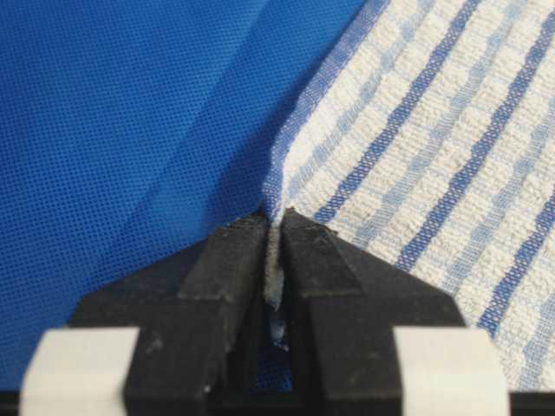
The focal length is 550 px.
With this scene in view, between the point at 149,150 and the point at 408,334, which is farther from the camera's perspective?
the point at 149,150

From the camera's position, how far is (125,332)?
7.9cm

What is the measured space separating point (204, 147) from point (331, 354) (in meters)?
0.093

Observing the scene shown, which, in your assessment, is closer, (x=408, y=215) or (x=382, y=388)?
(x=382, y=388)

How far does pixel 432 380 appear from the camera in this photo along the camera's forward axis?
7.0 cm

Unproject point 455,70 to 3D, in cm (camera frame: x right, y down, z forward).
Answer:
(6.0, -4.3, 17.5)

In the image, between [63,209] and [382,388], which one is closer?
[382,388]

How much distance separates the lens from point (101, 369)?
7.3 cm

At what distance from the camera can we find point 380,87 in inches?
6.77

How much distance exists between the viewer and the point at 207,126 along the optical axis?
0.158 meters

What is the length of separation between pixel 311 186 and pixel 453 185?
43 mm

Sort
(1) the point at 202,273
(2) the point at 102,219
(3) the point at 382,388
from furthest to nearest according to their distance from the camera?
(2) the point at 102,219 > (1) the point at 202,273 > (3) the point at 382,388

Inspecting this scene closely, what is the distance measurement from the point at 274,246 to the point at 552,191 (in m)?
0.087

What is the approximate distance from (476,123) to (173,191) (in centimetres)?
9.5

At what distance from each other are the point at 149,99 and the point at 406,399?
114mm

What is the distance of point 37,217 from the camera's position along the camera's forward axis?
0.152 meters

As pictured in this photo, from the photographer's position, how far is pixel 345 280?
0.331 feet

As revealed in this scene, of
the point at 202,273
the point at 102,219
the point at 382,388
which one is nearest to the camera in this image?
the point at 382,388

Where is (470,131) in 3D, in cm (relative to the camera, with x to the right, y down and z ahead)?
(6.2, -2.3, 17.0)

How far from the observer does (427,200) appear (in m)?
0.162

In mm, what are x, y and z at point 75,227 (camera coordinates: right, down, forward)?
(-53, 6, 152)

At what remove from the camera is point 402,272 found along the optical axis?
105mm
